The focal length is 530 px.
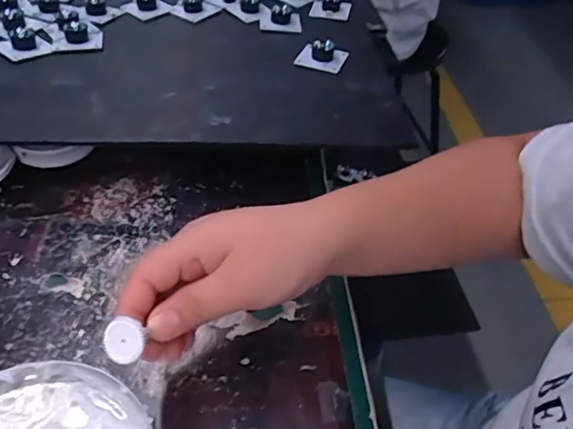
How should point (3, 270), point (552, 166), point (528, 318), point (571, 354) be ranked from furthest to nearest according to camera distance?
1. point (528, 318)
2. point (3, 270)
3. point (552, 166)
4. point (571, 354)

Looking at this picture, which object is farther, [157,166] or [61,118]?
[157,166]

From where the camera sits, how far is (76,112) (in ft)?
1.337

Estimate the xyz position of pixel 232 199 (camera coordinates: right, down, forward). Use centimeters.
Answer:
(-4.4, -1.2, 43.1)

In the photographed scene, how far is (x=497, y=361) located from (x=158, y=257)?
0.804 m

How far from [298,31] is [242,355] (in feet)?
1.167

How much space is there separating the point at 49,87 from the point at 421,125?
155.7 centimetres

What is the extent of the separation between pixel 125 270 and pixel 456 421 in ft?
1.090

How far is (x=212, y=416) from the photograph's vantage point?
0.297 metres

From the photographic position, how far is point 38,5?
0.536 metres

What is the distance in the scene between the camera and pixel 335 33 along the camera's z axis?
1.879 feet

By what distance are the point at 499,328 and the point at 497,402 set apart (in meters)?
0.368

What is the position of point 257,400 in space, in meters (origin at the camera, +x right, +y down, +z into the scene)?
(-0.017, 0.107, 0.304)

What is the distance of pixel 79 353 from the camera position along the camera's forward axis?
321 mm

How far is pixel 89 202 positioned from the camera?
41.3 cm

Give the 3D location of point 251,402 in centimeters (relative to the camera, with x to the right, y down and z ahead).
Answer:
(-2.0, 10.8, 30.2)

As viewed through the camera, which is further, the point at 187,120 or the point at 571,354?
the point at 187,120

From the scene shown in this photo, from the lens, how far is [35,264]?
0.366 metres

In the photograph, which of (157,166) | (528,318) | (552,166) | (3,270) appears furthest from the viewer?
(528,318)

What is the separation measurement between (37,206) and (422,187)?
0.289 metres

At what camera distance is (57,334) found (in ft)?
1.081

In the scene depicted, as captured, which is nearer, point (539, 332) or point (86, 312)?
point (86, 312)

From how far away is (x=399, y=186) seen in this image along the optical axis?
34.2 cm
